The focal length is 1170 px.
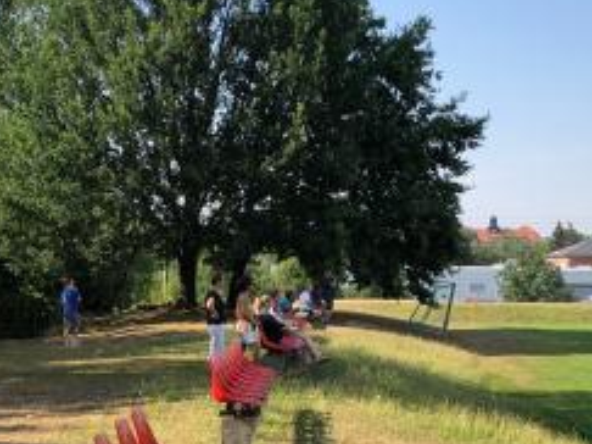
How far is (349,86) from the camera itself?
1340 inches

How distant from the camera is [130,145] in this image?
32.3 m

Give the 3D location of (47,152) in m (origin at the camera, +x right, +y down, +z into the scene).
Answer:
(-6.60, -1.83, 32.14)

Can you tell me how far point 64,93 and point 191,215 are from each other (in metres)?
4.76

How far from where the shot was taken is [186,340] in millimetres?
25406

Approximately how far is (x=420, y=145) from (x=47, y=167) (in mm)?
11412

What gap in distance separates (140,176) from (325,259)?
18.7 feet

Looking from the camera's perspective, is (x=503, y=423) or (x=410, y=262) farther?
(x=410, y=262)

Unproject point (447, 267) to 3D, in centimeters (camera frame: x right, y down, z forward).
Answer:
(495, 147, 3812)

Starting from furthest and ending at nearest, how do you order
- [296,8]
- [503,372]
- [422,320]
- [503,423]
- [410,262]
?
[422,320] > [410,262] > [296,8] > [503,372] > [503,423]

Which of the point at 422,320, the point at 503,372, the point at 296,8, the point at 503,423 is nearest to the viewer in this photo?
the point at 503,423

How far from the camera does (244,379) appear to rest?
10937mm

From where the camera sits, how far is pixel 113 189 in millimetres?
32473

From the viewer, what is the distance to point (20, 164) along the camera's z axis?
108 feet

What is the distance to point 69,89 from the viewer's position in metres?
32.3

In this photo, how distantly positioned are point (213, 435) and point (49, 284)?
959 inches

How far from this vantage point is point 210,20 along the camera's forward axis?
32.8 m

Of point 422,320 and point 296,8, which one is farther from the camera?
point 422,320

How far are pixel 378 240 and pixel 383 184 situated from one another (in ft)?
5.88

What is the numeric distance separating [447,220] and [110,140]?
1104 cm

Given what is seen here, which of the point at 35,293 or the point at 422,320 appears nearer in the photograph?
the point at 35,293

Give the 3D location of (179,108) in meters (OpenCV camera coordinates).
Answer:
(-3.10, -3.01, 31.95)

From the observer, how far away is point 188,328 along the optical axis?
28.8 metres
